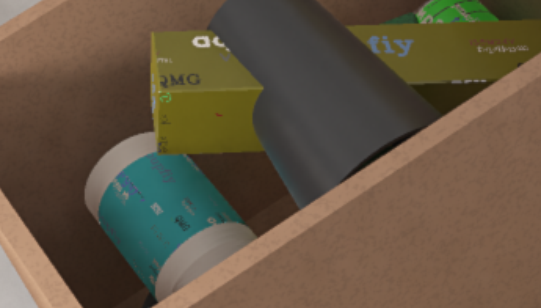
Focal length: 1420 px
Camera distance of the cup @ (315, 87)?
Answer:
~61.4 centimetres
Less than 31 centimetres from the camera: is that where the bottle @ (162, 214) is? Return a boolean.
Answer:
false
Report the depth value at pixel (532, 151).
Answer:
~60.6 centimetres
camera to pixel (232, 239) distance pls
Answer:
~67.0 centimetres
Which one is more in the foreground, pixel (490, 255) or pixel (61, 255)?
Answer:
pixel (490, 255)
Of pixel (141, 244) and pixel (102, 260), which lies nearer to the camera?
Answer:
pixel (141, 244)
